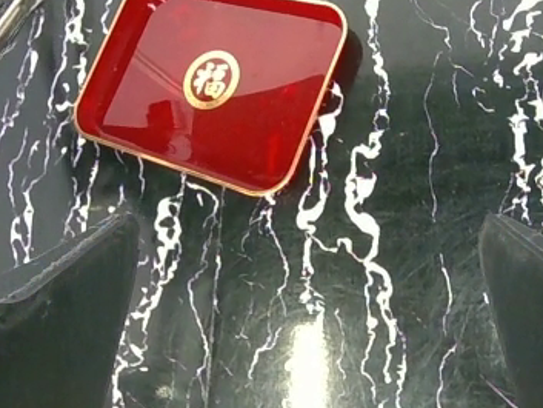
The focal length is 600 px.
1. Where along the depth axis is the point at column 517, row 33, counting from the camera? Use metres. Return JSON.
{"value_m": 0.424}
2. Where along the depth axis is the point at column 373, row 185, counting from the camera? Use metres. Return JSON.
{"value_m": 0.447}
3. Compute the depth of the point at column 16, row 105 in camera coordinates. Use metres. Return JSON.
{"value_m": 0.634}
4. Can you tell how far the point at column 94, row 137 is from the camera? Use metres. Return JSON.
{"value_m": 0.546}
